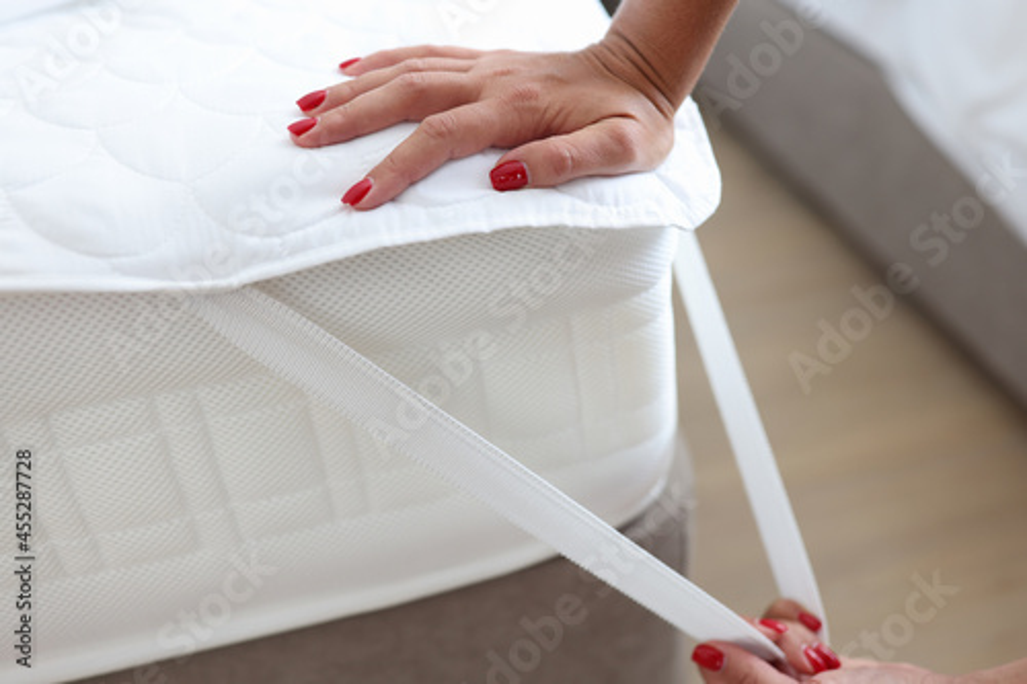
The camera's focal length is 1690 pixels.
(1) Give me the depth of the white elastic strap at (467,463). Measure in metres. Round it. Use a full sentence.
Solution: From the viewpoint of this photo, the white elastic strap at (467,463) is 0.73 metres away.
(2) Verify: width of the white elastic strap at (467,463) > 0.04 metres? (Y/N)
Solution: N
